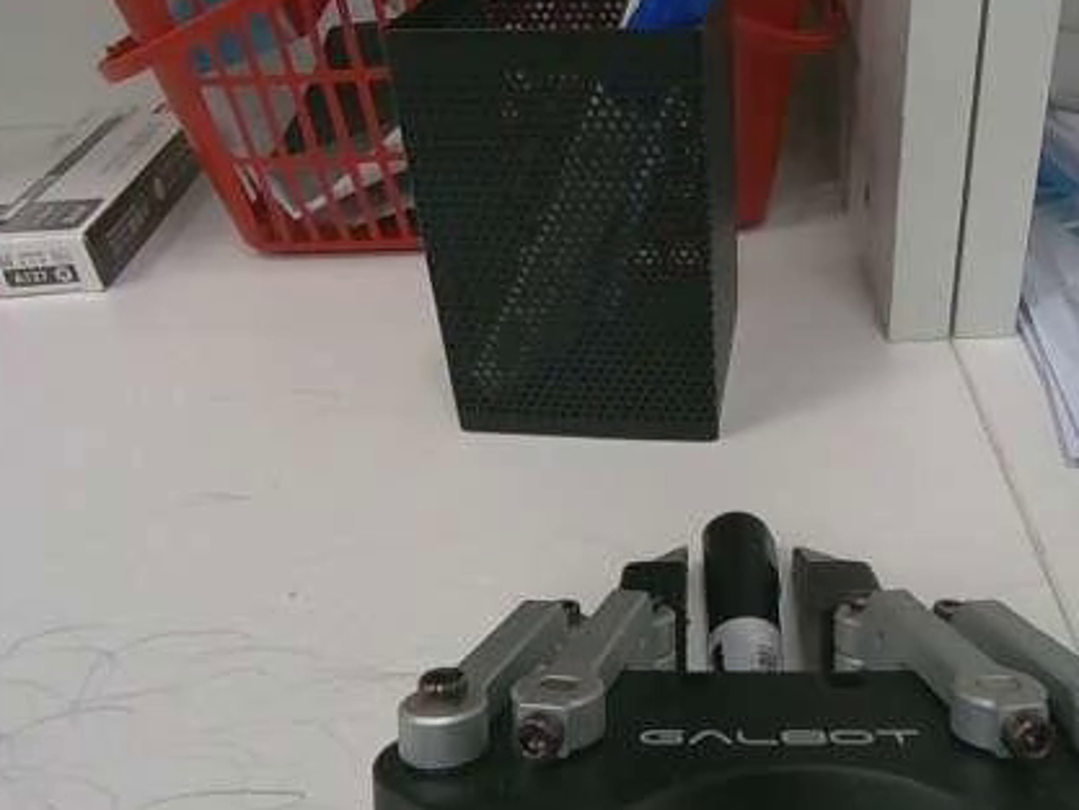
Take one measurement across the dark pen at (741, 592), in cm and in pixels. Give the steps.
Physical span ≈ 1.6 cm
Edges: (704, 594), (781, 591)
Apparent span = √((781 − 704)² + (594 − 591)²) = 77 px
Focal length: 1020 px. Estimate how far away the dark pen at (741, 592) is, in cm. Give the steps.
Depth = focal length × physical span ÷ apparent span = 1020 × 1.6 ÷ 77 = 21.2 cm
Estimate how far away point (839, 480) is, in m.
0.257
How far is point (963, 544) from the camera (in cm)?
23.5
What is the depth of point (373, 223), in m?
0.360
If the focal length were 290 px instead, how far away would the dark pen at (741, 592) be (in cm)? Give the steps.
Depth = focal length × physical span ÷ apparent span = 290 × 1.6 ÷ 77 = 6.0 cm
